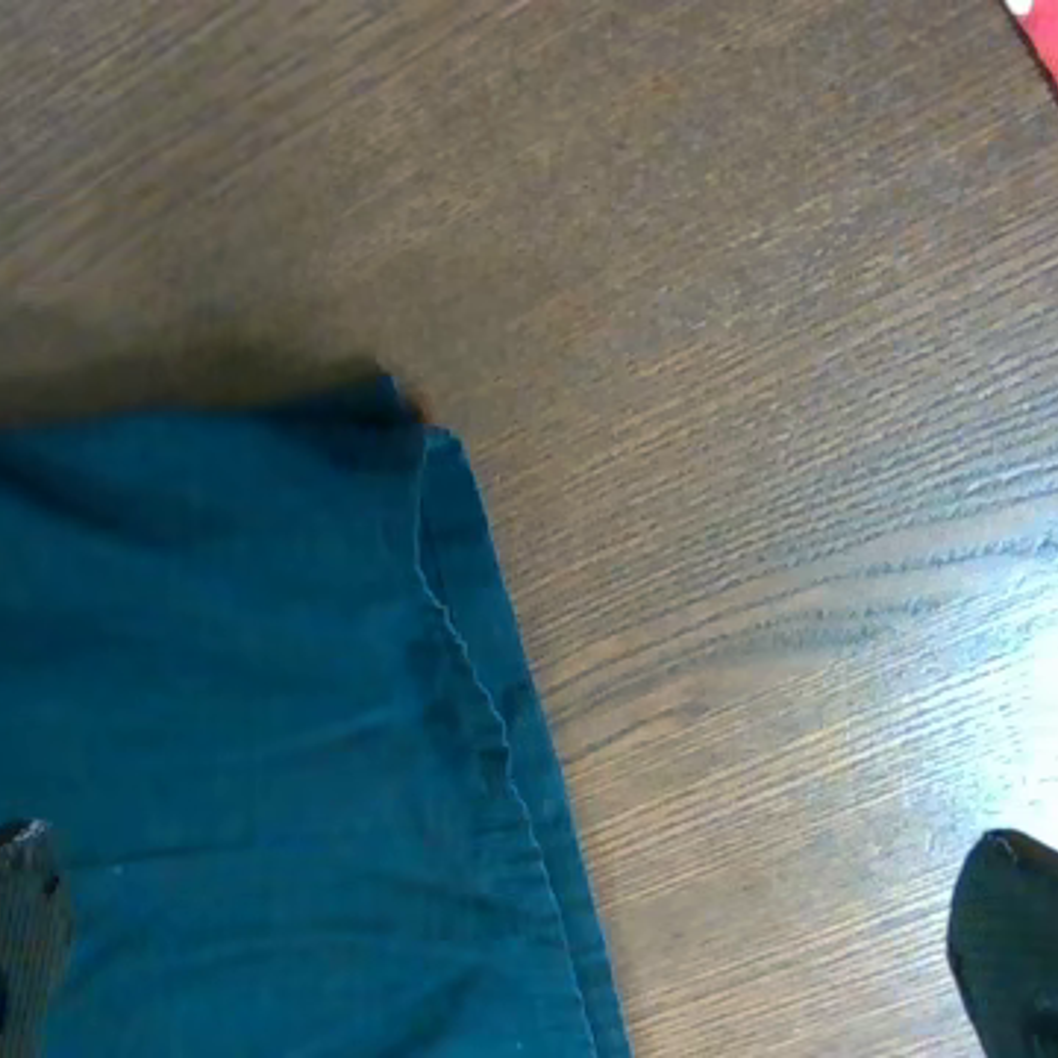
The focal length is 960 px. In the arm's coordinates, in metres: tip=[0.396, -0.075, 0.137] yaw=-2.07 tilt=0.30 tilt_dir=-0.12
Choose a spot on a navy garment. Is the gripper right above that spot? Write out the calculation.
Navy garment: pixel (142, 630)
Where the gripper would land: (579, 577)
Error right in the image ≈ -0.118 m
Error up in the image ≈ -0.018 m
Image right, in the arm's axes = (cos(yaw), sin(yaw)) = (cos(-2.07), sin(-2.07)) = (-0.479, -0.878)
Image up, in the arm's axes = (-sin(yaw), cos(yaw)) = (0.878, -0.479)
Move = error right × image right + error up × image up = -0.118 × (-0.479, -0.878) + (-0.018) × (0.878, -0.479) = (0.041, 0.112) m
Target = tip + move = (0.396, -0.075) + (0.041, 0.112) = (0.437, 0.037) m
Length of the move = √(0.041² + 0.112²) = 0.119 m
Lined up (within 0.02 m)? 0.119 ≥ 0.02, so no
